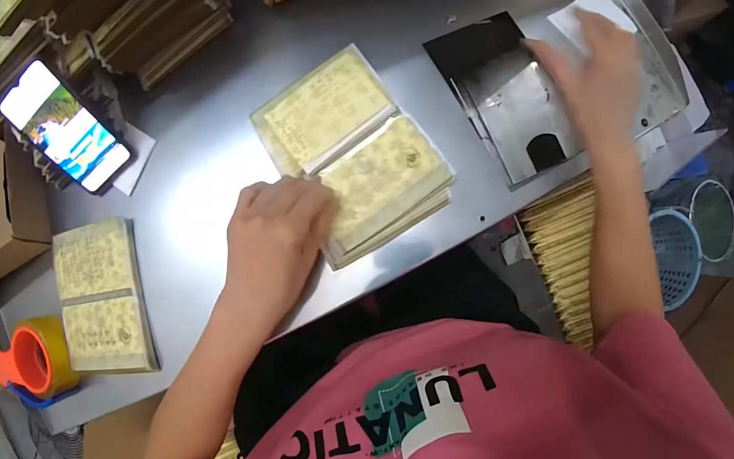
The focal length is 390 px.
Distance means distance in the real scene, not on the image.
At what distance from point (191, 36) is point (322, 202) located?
232 mm

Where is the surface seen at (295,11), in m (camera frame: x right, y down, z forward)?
(-0.084, -0.247, 0.385)

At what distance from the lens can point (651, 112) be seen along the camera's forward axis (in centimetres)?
34.2

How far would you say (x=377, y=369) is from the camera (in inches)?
13.26

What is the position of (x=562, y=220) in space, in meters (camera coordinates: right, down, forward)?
(0.245, -0.010, 0.441)

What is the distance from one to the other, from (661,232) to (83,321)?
137.8cm

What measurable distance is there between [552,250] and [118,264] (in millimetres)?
508

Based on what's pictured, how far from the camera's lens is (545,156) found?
20.15 inches

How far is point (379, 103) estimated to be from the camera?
34.0 cm

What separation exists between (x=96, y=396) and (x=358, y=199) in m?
0.396

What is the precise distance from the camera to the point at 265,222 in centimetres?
26.9

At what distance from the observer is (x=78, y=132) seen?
0.299 m

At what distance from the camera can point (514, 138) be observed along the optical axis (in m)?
0.523

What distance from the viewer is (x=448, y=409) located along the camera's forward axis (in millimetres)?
246

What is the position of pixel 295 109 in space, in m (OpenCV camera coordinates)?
(-0.066, -0.110, 0.340)

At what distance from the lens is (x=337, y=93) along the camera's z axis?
340mm
